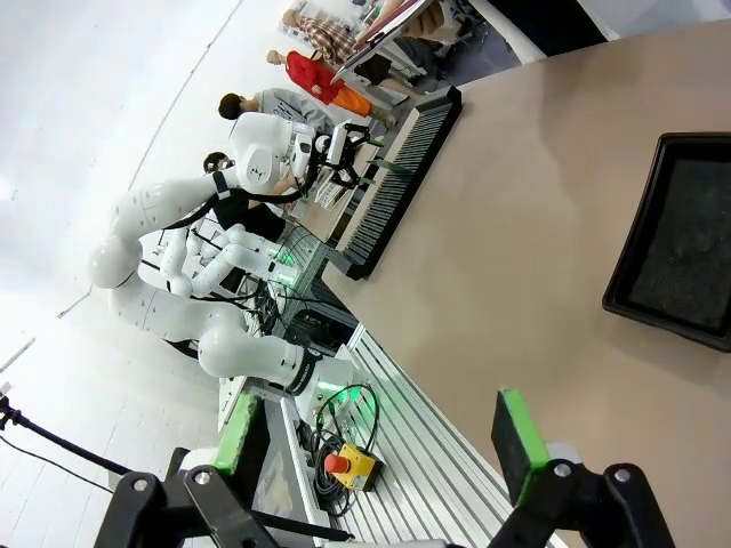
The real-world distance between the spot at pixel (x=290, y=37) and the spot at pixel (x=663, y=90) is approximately 5.428 meters.
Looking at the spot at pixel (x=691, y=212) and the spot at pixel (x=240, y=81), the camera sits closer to the spot at pixel (x=691, y=212).
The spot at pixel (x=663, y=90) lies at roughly 0.356 meters from the camera.
